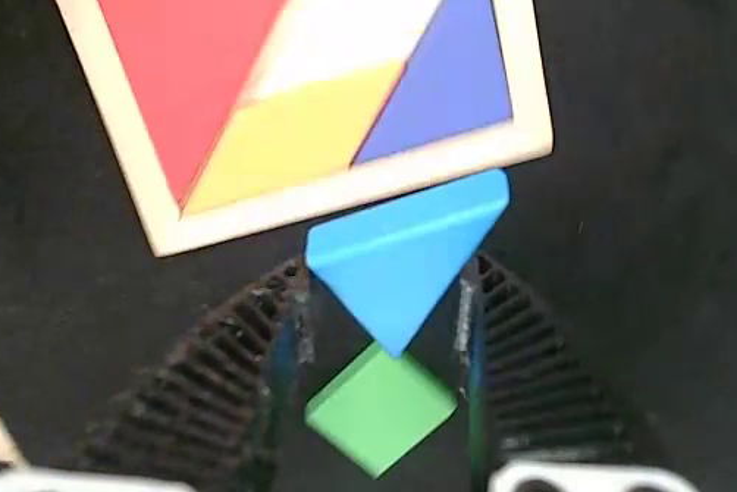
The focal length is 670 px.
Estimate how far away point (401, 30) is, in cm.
18.5
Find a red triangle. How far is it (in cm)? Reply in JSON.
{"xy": [165, 22], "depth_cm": 17.6}
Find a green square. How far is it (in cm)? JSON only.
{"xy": [380, 407], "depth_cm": 22.3}
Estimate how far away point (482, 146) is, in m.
0.196
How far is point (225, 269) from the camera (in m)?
0.204
